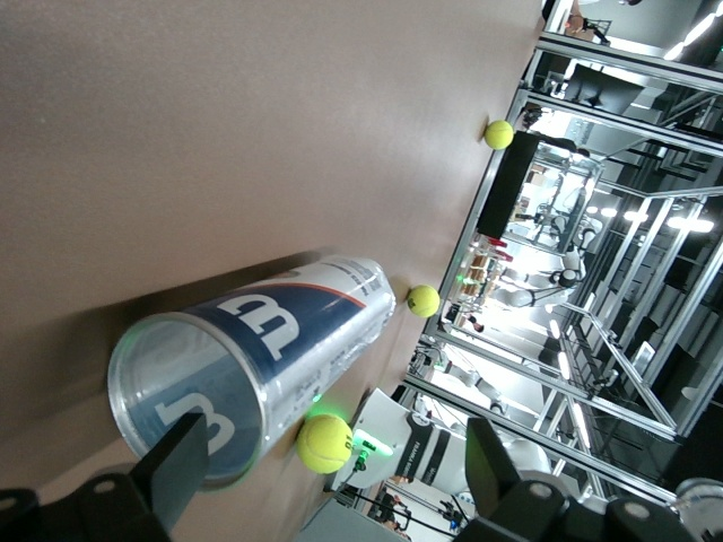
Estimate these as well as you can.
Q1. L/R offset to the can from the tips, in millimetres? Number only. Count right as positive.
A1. -37

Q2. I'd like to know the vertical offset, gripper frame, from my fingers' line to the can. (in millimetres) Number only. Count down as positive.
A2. -29

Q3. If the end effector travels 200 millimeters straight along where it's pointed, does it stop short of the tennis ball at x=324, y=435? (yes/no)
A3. yes

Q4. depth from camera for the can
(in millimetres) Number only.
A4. 173

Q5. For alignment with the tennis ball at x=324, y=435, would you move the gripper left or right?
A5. left

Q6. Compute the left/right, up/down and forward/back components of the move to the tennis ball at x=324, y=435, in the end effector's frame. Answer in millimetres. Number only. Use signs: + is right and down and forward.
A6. (-36, 149, 323)

